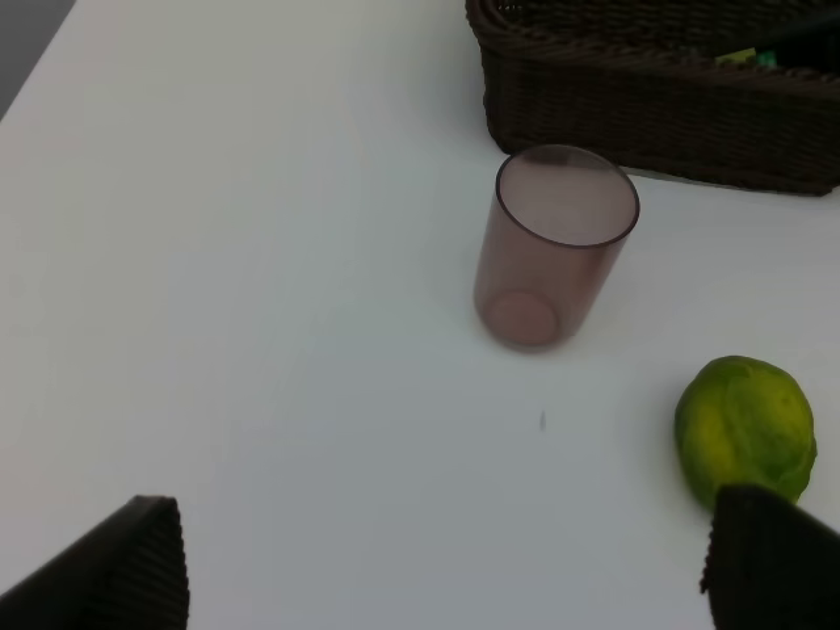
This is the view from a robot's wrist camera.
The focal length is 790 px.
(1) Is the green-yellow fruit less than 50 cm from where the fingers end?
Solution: Yep
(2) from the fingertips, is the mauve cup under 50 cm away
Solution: Yep
